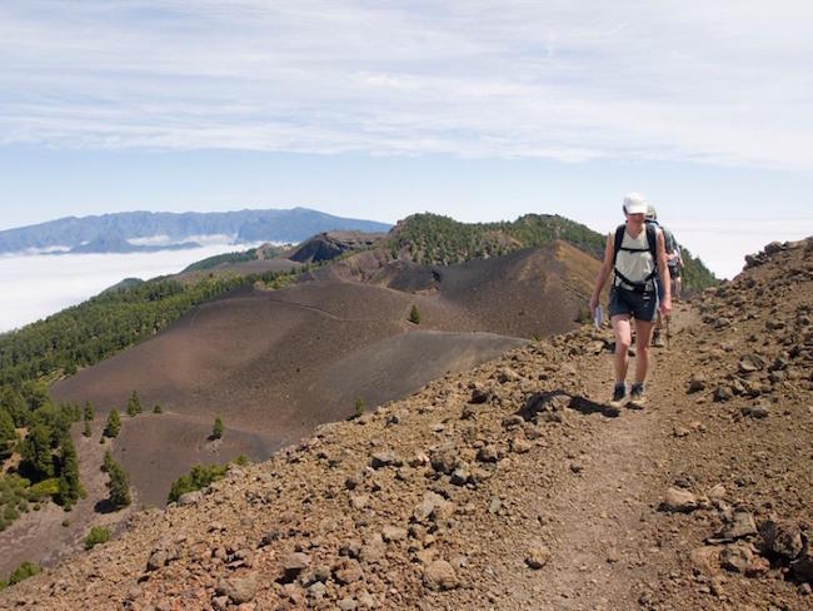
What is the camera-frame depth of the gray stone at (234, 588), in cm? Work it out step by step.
Edges: (216, 588), (256, 588)
Real span across the line of sight: about 35.9 cm
Span in the image = 256 - 216 = 40 px
Focal length: about 650 px
Distance from the camera = focal length * real span / span in the image = 650 * 35.9 / 40 = 583.4 cm
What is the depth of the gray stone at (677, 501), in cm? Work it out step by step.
Edges: (662, 498), (699, 504)
Real span across the line of sight: about 35.9 cm
Span in the image = sqrt((699 - 662)^2 + (504 - 498)^2) = 37 px
Distance from the camera = focal length * real span / span in the image = 650 * 35.9 / 37 = 630.7 cm
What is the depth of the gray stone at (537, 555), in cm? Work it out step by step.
Edges: (525, 557), (550, 557)
Real span across the line of sight: about 22.2 cm
Span in the image = 550 - 525 = 25 px
Distance from the camera = focal length * real span / span in the image = 650 * 22.2 / 25 = 577.2 cm
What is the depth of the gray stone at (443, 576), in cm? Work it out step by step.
Edges: (423, 578), (458, 579)
Real span across the line of sight: about 30.4 cm
Span in the image = sqrt((458 - 423)^2 + (579 - 578)^2) = 35 px
Distance from the camera = focal length * real span / span in the image = 650 * 30.4 / 35 = 564.6 cm
